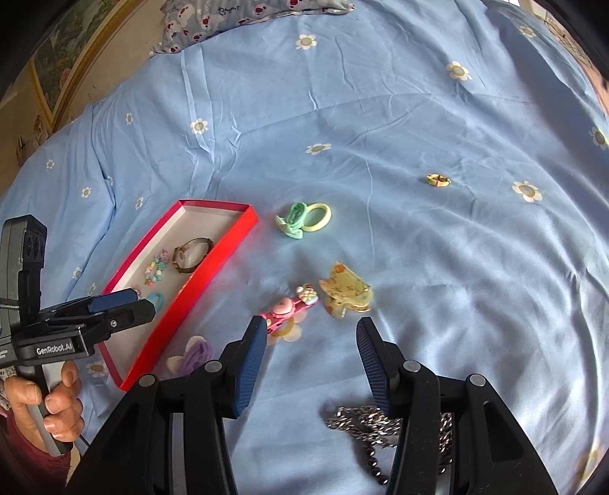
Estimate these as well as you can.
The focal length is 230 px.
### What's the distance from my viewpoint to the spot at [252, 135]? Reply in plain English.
46.5 cm.

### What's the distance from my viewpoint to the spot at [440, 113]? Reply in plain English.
30.5 cm.

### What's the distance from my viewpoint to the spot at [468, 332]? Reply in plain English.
13.4 cm.

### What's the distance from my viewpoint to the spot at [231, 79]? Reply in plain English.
41.2 cm.

